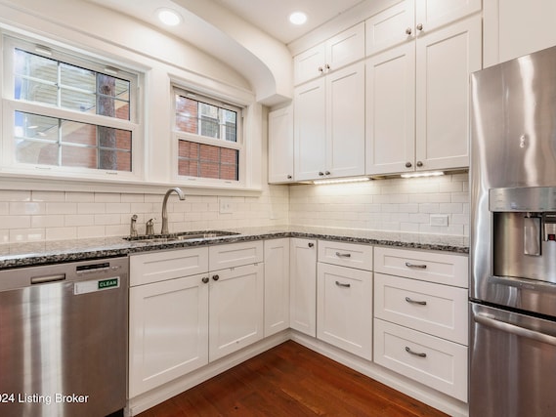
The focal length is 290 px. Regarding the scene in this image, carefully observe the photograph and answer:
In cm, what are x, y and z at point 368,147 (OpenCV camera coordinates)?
(70, -47, 220)

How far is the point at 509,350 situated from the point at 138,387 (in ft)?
6.29

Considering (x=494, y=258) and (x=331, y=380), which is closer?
(x=494, y=258)

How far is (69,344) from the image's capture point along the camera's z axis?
1.44 metres

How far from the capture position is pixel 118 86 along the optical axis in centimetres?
224

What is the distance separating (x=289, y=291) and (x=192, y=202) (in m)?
1.13

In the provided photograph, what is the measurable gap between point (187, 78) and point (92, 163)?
3.27 ft

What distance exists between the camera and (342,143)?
2381 millimetres

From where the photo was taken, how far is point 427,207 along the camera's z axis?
218 centimetres

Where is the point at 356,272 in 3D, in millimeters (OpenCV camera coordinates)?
(558, 457, 2034)

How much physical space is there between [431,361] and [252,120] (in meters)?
2.46

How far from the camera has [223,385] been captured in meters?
1.95

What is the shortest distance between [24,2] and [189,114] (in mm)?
1145

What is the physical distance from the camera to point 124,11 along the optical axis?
2.11 metres

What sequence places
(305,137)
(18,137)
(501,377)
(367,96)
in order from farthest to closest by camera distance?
(305,137) > (367,96) > (18,137) > (501,377)

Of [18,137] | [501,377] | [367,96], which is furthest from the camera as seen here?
[367,96]

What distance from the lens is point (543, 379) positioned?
3.89 feet

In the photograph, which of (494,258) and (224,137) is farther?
(224,137)

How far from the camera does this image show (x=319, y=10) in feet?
7.42

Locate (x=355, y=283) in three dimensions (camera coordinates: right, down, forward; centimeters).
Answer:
(55, 54, 204)

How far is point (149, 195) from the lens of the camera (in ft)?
7.45

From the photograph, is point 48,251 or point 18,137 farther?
point 18,137

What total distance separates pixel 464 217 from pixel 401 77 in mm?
1085
